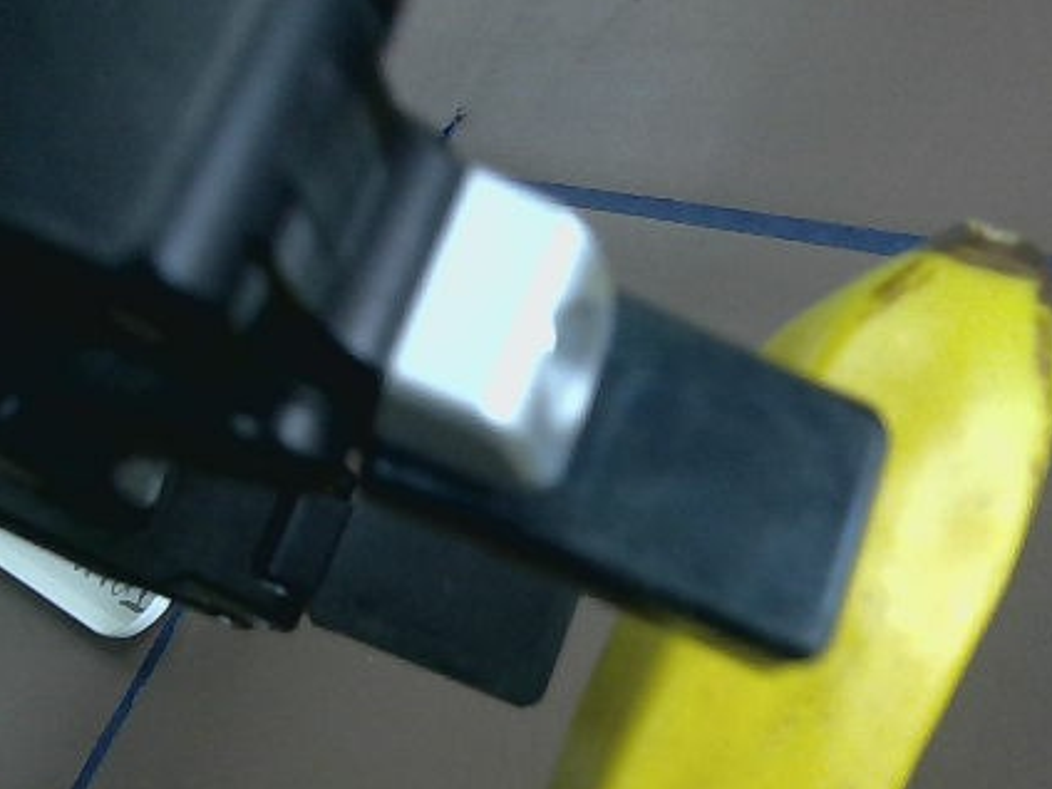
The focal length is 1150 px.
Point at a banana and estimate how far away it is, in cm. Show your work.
Position in the image: (728, 780)
Endpoints: (620, 626), (917, 758)
Span in pixels = sqrt((917 - 620)^2 + (758 - 626)^2) = 325 px
Actual span ≈ 3.5 cm
Distance = focal length * actual span / span in pixels = 1150 * 3.5 / 325 = 12.4 cm
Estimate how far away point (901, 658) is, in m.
0.119
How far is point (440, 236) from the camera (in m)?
0.087
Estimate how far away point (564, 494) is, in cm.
9.9
